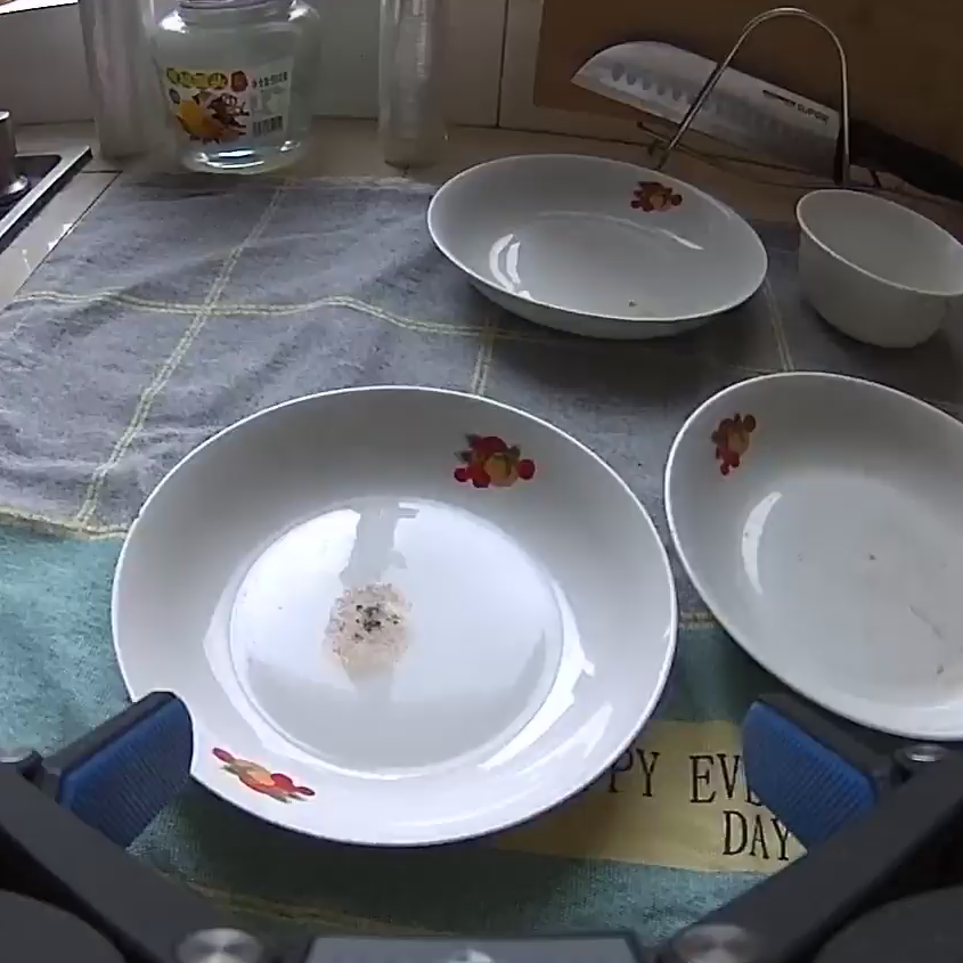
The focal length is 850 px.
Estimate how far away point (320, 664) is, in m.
0.272
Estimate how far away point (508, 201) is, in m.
0.475
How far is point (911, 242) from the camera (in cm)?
43.9
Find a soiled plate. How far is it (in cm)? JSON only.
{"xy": [589, 246], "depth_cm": 46.6}
